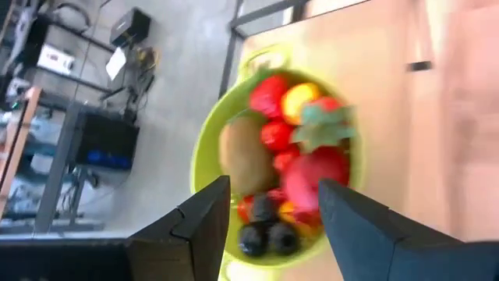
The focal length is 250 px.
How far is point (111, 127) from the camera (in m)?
2.363
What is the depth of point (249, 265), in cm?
18.0
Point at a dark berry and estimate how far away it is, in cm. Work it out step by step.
Pixel: (284, 238)
Edges: (276, 223), (291, 253)
Span in the image = √((291 - 276)² + (253 - 223)²) = 34 px
Physical span ≈ 2.2 cm
Depth = focal length × physical span / span in the image = 250 × 2.2 / 34 = 16.2 cm
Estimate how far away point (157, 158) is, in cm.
227.9
